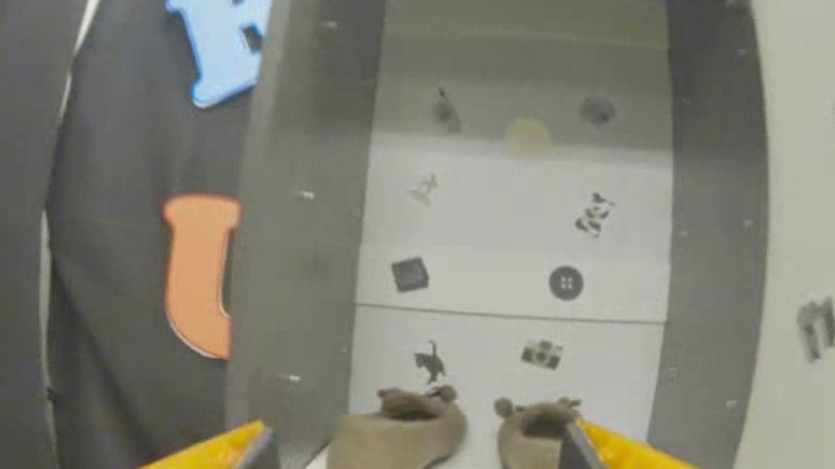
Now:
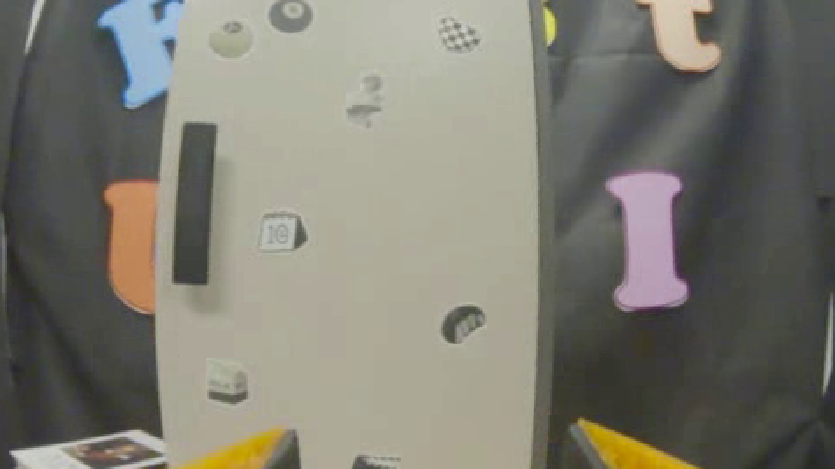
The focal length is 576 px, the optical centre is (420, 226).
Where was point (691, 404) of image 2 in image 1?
hidden
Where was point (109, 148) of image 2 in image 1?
[174, 154]
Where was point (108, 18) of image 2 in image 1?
[178, 0]
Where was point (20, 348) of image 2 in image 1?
[62, 379]
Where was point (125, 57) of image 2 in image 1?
[197, 45]
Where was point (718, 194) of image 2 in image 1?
out of view
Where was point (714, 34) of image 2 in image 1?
out of view
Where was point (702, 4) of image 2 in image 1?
out of view
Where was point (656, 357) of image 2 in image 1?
hidden
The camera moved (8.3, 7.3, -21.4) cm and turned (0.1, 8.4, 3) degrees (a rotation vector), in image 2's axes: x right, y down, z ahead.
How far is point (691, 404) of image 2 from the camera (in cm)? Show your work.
Same point in image 1: hidden, so can't triangulate
Depth ≈ 107.6 cm
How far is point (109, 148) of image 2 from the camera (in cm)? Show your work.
Same point in image 1: (174, 154)
Lens distortion: too large to triangulate
Depth ≈ 110.2 cm
